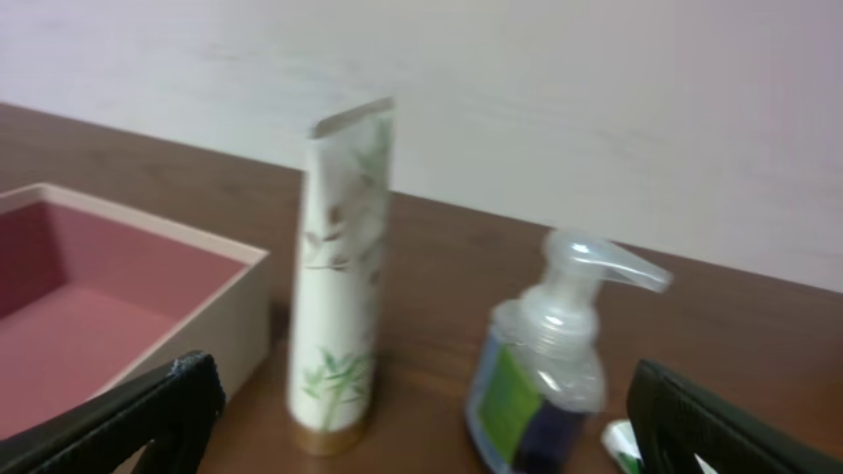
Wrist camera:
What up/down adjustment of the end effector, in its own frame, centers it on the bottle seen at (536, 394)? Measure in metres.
0.093m down.
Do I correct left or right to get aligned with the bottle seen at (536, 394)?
Right.
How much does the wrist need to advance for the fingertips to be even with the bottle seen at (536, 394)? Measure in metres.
0.092m.
